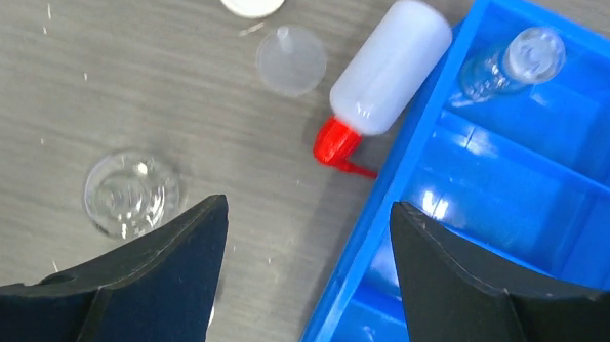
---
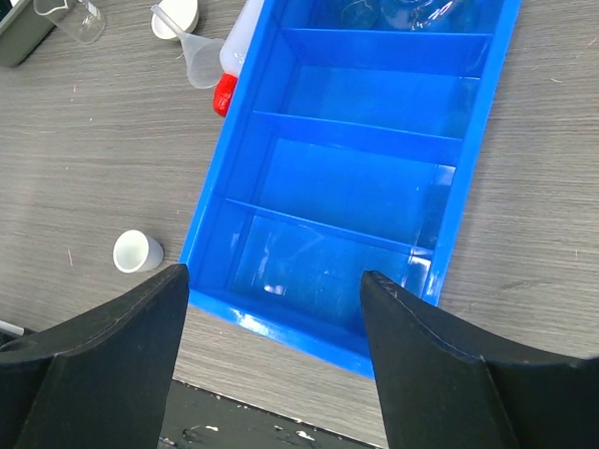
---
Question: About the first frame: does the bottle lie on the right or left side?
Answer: right

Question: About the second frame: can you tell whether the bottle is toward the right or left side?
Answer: right

